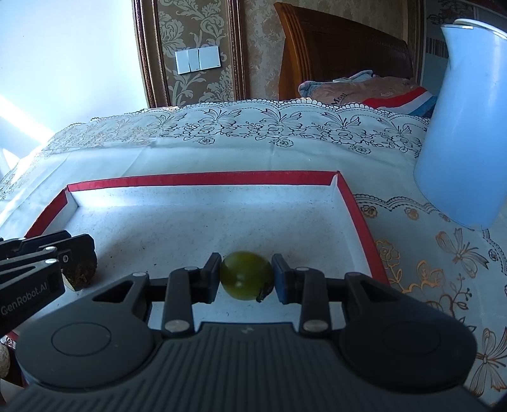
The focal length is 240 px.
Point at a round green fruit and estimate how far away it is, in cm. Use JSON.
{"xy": [246, 275], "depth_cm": 12.4}
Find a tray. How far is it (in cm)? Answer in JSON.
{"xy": [203, 180], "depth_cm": 22.6}
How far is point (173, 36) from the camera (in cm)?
64.8
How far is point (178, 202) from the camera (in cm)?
23.5
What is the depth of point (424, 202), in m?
0.222
